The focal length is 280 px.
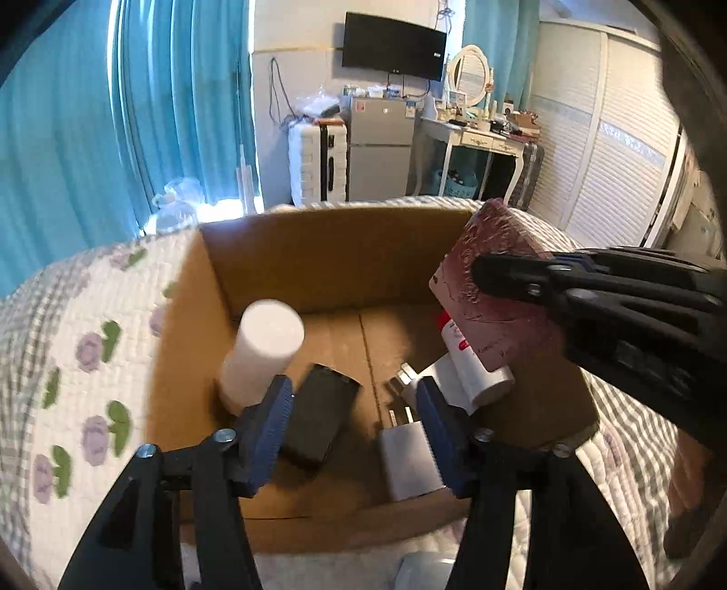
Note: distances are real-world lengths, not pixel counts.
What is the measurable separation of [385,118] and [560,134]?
5.032 ft

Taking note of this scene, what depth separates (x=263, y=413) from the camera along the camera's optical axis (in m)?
0.087

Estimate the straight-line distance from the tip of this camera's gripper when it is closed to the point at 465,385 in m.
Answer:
0.081

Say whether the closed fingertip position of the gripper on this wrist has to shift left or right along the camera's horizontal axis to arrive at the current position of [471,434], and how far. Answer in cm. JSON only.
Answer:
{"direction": "right", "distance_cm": 3.7}

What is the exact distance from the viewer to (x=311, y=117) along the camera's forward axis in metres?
1.294

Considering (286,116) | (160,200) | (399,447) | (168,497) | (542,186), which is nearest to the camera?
(168,497)

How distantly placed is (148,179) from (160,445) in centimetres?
210.2

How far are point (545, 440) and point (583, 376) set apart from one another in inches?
1.81

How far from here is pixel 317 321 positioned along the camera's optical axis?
0.237 meters

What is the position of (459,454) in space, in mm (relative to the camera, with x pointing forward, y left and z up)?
(70, -31, -42)

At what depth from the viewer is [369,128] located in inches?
53.92

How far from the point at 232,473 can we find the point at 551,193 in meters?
2.605

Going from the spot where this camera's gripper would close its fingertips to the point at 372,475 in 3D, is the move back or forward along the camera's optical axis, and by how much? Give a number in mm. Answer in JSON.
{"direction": "forward", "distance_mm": 31}

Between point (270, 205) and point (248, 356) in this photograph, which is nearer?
point (248, 356)

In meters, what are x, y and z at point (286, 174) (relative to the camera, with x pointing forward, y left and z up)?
(1.767, 0.479, 0.960)

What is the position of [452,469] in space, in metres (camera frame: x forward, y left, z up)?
(0.069, -0.029, -0.047)

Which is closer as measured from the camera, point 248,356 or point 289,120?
point 248,356

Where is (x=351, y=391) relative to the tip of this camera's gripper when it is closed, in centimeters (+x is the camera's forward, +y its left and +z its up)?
(3.4, 0.1, -1.4)

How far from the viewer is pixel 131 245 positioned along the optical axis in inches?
10.94

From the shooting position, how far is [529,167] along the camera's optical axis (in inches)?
66.17

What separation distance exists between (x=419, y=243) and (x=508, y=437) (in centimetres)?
16.1

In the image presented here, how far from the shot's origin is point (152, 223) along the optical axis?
3.593ft

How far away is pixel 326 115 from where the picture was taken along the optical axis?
4.161 ft

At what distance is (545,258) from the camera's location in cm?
8.6

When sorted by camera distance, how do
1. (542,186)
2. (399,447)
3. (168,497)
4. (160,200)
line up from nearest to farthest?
(168,497) < (399,447) < (160,200) < (542,186)

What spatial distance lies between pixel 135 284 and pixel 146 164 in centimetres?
184.8
